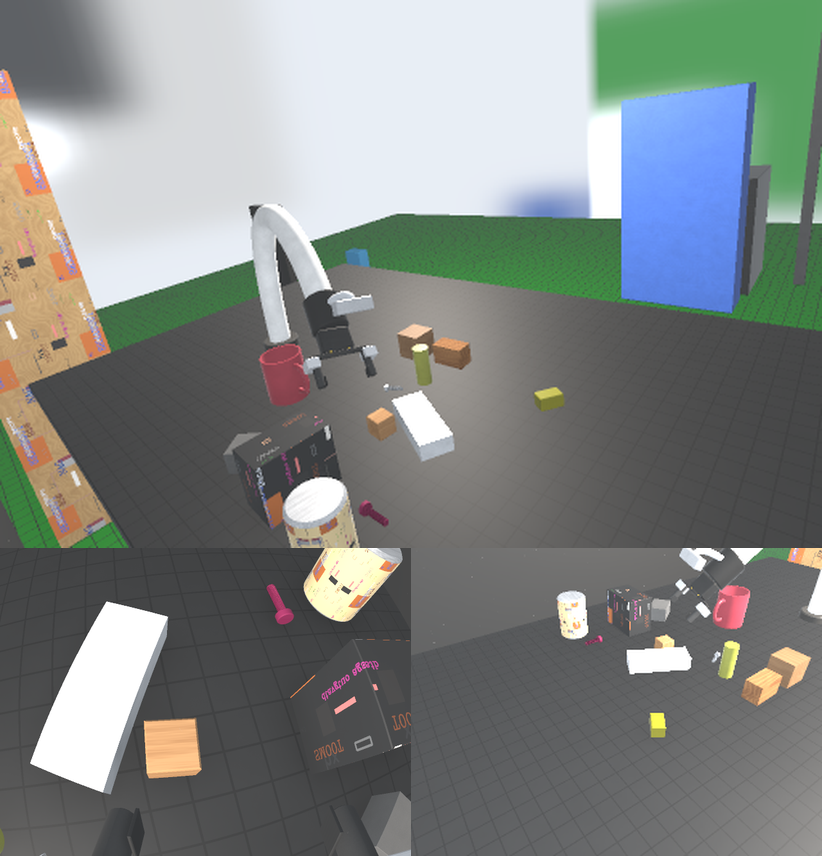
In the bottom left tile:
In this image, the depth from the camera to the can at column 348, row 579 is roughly 23 centimetres.
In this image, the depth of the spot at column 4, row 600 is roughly 24 centimetres.
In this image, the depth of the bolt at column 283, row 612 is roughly 26 centimetres.
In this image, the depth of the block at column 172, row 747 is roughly 18 centimetres.
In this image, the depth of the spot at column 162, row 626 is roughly 22 centimetres.
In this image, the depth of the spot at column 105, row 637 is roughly 20 centimetres.
